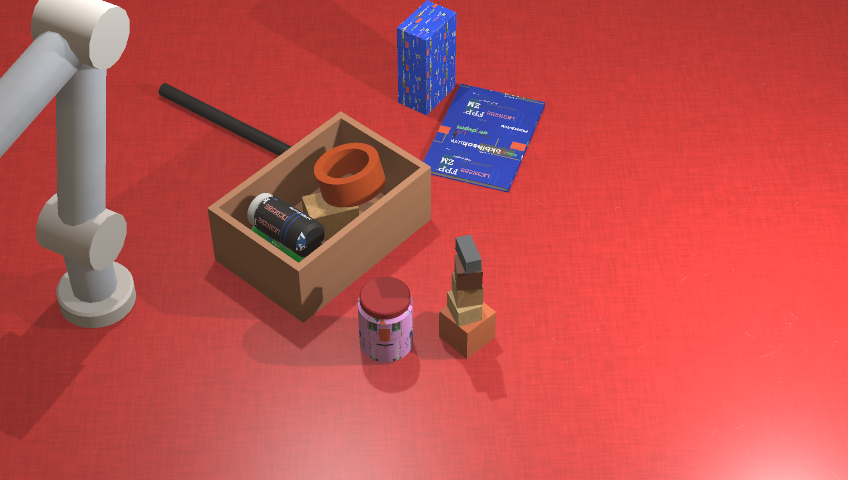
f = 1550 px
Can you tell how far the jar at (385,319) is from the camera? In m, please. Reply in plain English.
From the lens, the jar at (385,319) is about 2.28 m away.

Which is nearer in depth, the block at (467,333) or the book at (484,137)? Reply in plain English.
Between the block at (467,333) and the book at (484,137), the lens is nearest to the block.

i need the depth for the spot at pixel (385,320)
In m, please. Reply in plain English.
The spot at pixel (385,320) appears at a camera distance of 2.28 m.

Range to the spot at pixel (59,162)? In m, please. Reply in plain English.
The spot at pixel (59,162) appears at a camera distance of 2.23 m.

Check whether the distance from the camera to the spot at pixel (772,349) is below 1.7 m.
No

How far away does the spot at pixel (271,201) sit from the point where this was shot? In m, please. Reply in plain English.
The distance from the camera to the spot at pixel (271,201) is 2.43 m.

